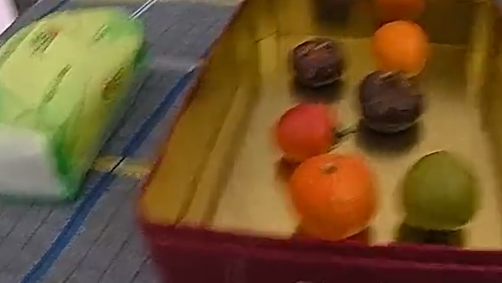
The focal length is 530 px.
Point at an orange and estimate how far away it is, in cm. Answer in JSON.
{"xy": [397, 46], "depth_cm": 32.6}
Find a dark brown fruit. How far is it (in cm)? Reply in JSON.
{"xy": [393, 105], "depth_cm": 29.1}
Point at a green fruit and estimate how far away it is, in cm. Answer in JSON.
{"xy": [440, 190], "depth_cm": 23.0}
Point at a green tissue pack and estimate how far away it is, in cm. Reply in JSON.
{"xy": [29, 128], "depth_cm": 24.2}
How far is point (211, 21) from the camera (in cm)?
42.1
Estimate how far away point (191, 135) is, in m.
0.26
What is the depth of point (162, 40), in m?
0.40
